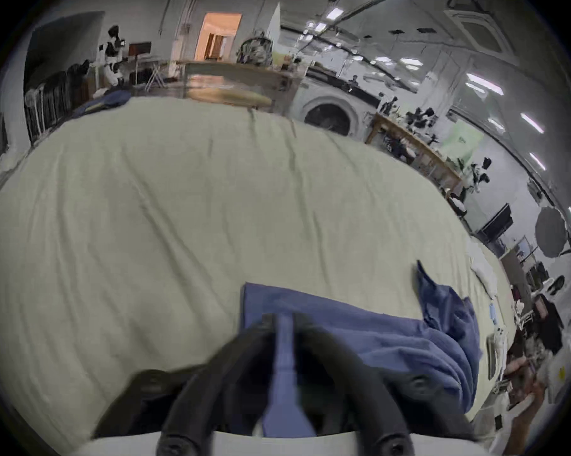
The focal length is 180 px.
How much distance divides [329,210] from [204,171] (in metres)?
0.23

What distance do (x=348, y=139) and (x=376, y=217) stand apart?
50.7cm

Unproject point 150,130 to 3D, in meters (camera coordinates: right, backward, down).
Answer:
(-0.334, -0.321, -0.246)

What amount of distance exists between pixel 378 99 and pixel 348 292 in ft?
4.54

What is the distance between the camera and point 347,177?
0.43 m

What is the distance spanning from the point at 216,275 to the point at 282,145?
0.38 metres

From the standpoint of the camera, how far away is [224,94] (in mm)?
1179

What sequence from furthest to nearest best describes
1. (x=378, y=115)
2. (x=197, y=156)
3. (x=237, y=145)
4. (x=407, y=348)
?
(x=378, y=115) → (x=237, y=145) → (x=197, y=156) → (x=407, y=348)

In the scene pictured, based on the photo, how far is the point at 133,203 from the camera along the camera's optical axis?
19.4cm

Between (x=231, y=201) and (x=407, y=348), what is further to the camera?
(x=231, y=201)

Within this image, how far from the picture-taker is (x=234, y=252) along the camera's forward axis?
20.9 cm

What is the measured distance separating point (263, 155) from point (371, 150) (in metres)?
0.60

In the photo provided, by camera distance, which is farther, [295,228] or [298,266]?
[295,228]

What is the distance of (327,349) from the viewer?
7.3cm

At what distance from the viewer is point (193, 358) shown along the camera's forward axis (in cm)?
12.3

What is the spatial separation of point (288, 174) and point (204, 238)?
0.22 m

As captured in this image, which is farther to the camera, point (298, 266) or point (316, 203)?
point (316, 203)

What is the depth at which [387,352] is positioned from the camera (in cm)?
14.5

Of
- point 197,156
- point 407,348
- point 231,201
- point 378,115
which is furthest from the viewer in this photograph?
point 378,115

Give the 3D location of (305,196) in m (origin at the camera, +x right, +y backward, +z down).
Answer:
(0.036, -0.323, -0.058)

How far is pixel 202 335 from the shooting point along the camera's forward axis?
0.14 metres

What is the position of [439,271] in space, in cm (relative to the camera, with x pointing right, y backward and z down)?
(38.2, -33.0, 10.5)

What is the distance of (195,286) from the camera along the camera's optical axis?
0.17 metres
